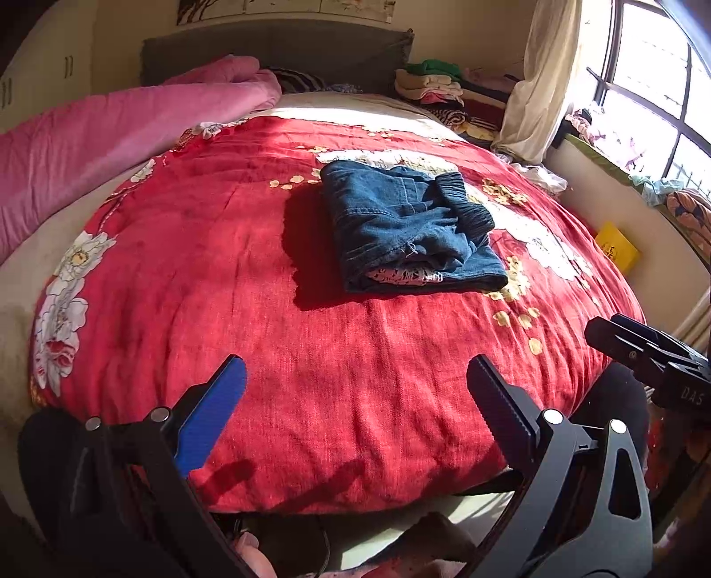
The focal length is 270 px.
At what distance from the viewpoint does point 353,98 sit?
1.268 metres

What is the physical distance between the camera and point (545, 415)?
6.2cm

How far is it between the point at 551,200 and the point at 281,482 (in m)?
0.726

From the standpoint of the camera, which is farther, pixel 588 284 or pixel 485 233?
pixel 588 284

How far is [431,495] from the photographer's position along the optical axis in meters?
0.159

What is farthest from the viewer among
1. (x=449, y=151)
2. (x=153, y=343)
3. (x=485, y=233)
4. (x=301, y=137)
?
(x=449, y=151)

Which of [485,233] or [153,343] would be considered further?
[485,233]

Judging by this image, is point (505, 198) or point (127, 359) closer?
point (127, 359)

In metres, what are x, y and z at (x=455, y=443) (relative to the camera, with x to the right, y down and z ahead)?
(0.073, 0.115, 0.165)

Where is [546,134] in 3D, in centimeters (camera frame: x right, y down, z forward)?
(126.0, -98.5, 127.0)

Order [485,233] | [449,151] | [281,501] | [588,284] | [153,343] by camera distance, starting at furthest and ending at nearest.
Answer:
[449,151] > [588,284] > [485,233] > [153,343] > [281,501]

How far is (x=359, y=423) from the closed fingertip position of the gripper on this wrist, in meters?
0.065

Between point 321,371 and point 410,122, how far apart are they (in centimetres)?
101.6

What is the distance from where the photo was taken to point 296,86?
52.14 inches

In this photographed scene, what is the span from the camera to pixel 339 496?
0.141 metres

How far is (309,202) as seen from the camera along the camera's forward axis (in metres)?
0.319

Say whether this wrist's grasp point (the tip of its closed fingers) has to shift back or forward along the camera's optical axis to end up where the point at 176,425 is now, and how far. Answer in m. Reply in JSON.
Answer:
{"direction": "back", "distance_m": 0.070}

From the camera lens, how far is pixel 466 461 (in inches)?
6.40

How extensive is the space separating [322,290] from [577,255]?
429mm

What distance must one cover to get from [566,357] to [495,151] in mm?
1722

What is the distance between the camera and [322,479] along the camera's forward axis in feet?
0.464

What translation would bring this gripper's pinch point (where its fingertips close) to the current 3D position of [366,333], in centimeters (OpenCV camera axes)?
(0.9, 0.2, 7.3)

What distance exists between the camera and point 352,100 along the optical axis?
1211mm

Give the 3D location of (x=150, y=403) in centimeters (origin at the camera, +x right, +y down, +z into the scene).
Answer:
(-14.1, 8.2, 13.7)

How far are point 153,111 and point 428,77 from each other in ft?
5.482

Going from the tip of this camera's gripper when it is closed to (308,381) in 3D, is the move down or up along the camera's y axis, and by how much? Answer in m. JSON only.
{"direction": "down", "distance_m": 0.030}

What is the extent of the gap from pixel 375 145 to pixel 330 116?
0.345 meters
